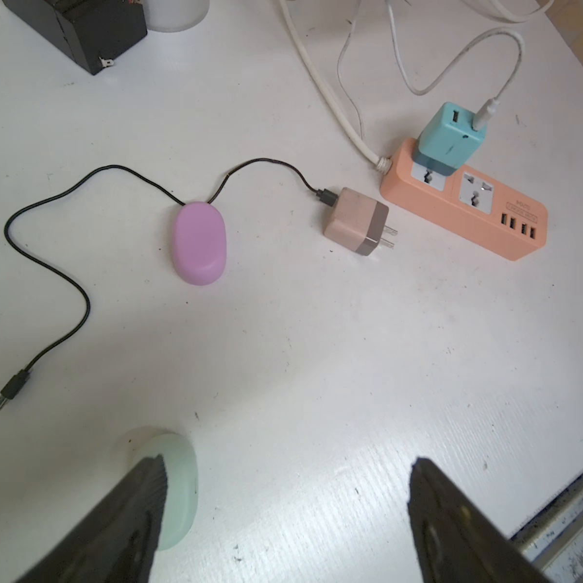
1. How far must you still advance to be level with the orange power strip?
About 23.5 cm.
2. how far sideways is the orange power strip from the tool tip
16.6 cm right.
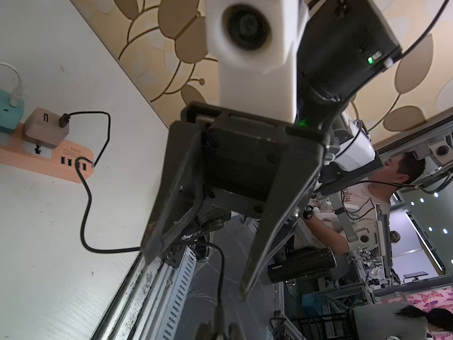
3. How far must you still advance to be level with the teal adapter?
About 23.0 cm.
4. how far sideways is the teal adapter from the tool tip
26.1 cm left.
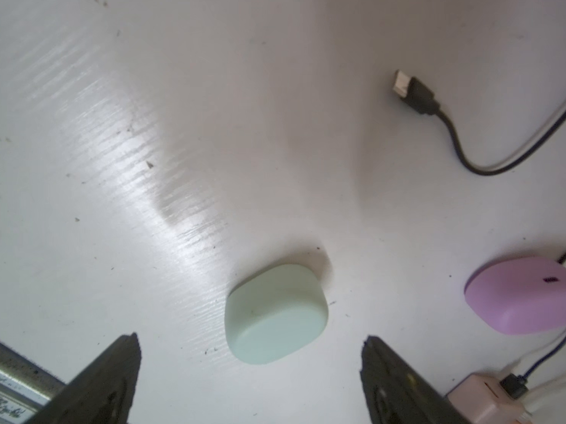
5. How far must you still advance to be level with the pink charger?
About 4.5 cm.
6. how far sideways is the pink charger from the tool tip
15.8 cm right.
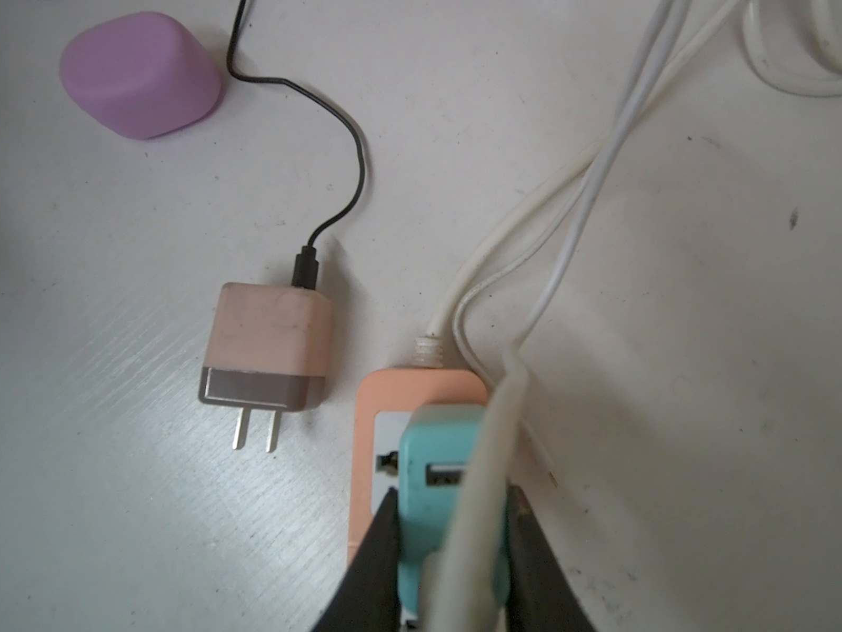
7. how far sideways is the teal adapter from the tool tip
0.6 cm left.
